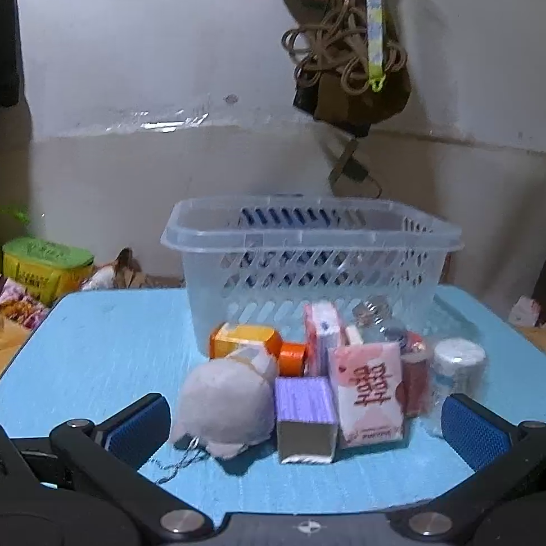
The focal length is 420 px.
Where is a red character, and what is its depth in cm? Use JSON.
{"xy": [368, 395], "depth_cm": 26.9}
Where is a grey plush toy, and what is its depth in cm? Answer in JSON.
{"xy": [224, 409], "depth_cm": 24.9}
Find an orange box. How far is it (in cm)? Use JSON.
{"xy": [244, 340], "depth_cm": 32.0}
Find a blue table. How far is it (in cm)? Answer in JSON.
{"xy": [92, 370], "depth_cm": 34.2}
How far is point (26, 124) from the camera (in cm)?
93.9
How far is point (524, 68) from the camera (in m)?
1.03
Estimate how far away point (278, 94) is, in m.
1.02
